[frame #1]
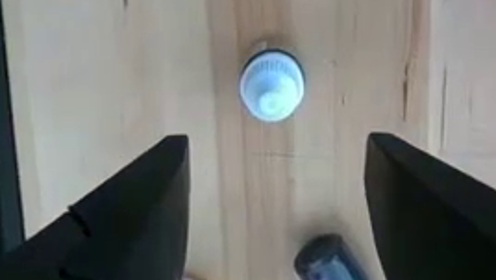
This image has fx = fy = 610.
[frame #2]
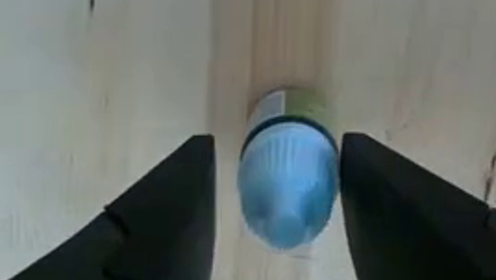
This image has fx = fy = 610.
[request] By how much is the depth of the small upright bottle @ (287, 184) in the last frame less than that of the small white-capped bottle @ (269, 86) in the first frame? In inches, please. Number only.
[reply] 2.4
